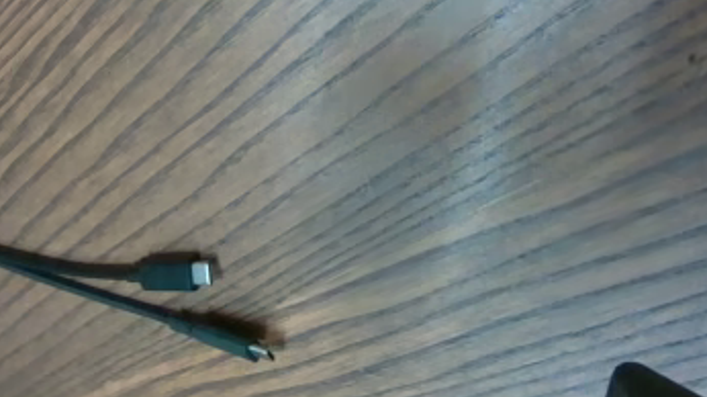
- Estimate how far from the lens the spot at pixel <491, 148> is. Measure in cm. Format: JSON
- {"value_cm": 18.4}
- how far behind the spot at pixel <517, 52>, depth-wise, is the spot at pixel <182, 348>, in cm? Format: JSON
- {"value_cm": 7.3}
- Can you tell how far the spot at pixel <250, 217> is from the camera, in cm? Format: JSON
- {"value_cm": 21.7}
